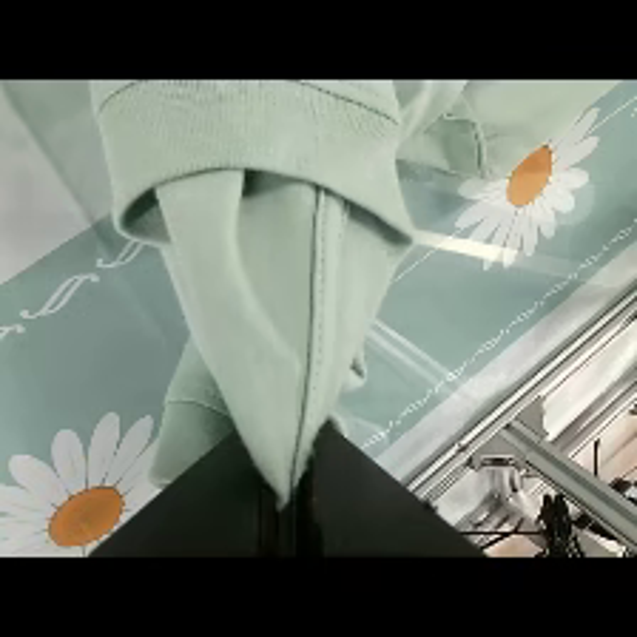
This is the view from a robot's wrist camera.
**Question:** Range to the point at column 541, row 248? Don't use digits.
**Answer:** forty-five centimetres

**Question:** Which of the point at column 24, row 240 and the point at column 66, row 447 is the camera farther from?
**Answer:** the point at column 66, row 447

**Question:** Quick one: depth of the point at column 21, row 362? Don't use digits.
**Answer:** twenty-seven centimetres

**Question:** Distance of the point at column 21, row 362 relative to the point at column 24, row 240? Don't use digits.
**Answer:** five centimetres

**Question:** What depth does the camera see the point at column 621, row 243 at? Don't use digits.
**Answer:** fifty-one centimetres

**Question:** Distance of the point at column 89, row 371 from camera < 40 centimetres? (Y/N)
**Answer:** Y

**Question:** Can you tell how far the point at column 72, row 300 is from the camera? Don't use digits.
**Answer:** twenty-seven centimetres

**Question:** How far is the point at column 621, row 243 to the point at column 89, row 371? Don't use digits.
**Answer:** forty centimetres

